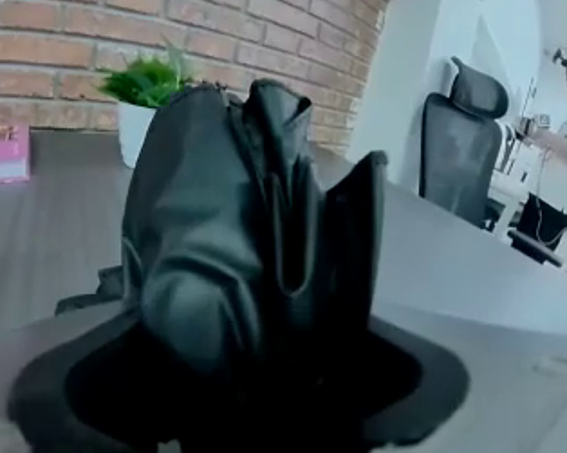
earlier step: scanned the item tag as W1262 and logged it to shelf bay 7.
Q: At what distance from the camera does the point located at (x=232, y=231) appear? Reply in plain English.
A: Maybe 91 millimetres.
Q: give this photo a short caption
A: black leathery item on an office table
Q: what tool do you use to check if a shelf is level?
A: a spirit level
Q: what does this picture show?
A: a black, leather-like bag or pouch stands right in front of the camera on a grey table, with a brick wall and an office chair behind it.
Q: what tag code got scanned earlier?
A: the scanned tag code was W1262.
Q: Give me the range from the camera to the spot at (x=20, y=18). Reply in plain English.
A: Close to 217 millimetres.
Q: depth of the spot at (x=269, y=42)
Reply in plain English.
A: That's 534 millimetres.
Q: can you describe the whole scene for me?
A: a shiny black item that looks like a soft bag fills the middle of the view, above dark gripper parts at the bottom edge. behind it are a potted green plant, a bit of something pink on the left and a brick wall. a black mesh office chair sits off to the right near a white wall.
